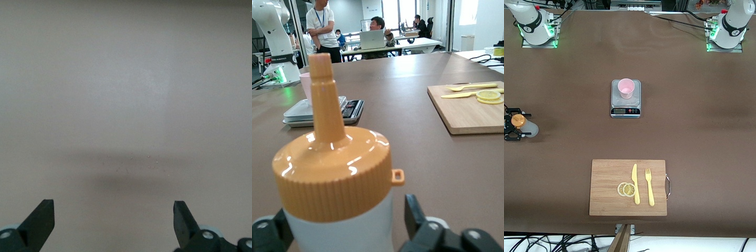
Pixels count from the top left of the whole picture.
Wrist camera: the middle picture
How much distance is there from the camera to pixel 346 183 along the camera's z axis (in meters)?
0.081

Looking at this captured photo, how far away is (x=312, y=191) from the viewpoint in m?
0.079

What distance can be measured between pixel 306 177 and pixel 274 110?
2.217 feet

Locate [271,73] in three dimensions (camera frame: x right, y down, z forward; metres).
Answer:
(-0.550, -0.272, 1.018)

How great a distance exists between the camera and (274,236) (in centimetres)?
9.7

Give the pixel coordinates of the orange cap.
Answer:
[333,173]

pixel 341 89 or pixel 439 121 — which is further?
pixel 341 89

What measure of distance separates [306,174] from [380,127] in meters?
0.401

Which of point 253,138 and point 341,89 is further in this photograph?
point 341,89

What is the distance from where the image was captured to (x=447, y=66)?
1.093 metres

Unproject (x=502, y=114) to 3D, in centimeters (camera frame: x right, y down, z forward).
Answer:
(26.7, -2.4, 44.4)

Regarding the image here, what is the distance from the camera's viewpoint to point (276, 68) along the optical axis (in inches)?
39.88

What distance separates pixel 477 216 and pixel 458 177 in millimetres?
71

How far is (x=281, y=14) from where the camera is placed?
956mm

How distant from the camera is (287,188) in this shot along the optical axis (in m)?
0.082

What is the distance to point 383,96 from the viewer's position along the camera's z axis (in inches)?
27.77

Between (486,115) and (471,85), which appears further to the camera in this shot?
(471,85)
